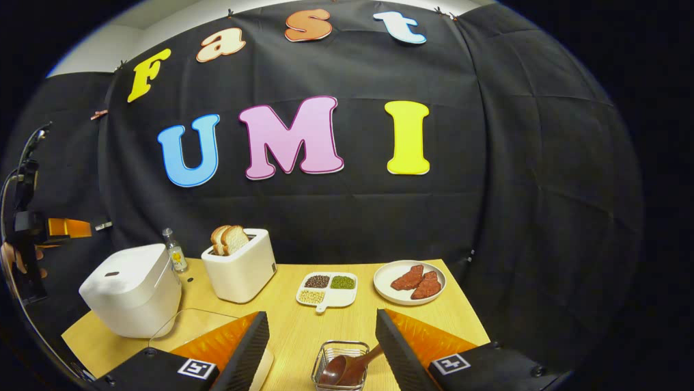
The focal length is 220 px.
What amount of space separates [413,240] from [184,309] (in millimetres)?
851

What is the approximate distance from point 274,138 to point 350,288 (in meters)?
0.61

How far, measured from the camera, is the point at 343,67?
69.8cm

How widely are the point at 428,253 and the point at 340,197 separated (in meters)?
0.46

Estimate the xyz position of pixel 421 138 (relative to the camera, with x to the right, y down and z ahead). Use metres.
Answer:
(0.281, -0.246, 0.765)

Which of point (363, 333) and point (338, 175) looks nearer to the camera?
point (363, 333)

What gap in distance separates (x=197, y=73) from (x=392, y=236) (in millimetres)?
1150

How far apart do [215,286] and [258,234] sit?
0.21 meters

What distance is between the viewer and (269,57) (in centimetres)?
66.4

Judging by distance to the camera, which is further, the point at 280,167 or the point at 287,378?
the point at 280,167

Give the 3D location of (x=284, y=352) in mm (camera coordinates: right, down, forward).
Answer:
(-111, 342, 307)

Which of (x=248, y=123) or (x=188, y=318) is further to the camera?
(x=248, y=123)

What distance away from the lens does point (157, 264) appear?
351 millimetres

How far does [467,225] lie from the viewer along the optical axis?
0.84 meters

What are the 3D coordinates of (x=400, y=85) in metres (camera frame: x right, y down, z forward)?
(0.217, -0.478, 0.724)

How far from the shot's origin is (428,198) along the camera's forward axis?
80.6 cm

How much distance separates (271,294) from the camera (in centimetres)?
51.8

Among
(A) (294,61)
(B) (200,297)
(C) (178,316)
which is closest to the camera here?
(C) (178,316)

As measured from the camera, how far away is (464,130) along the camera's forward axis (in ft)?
2.52

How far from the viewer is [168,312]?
1.036ft

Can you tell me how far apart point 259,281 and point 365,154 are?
0.58 metres

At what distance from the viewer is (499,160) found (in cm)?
71.1

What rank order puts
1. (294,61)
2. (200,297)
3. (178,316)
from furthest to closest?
(294,61) > (200,297) > (178,316)
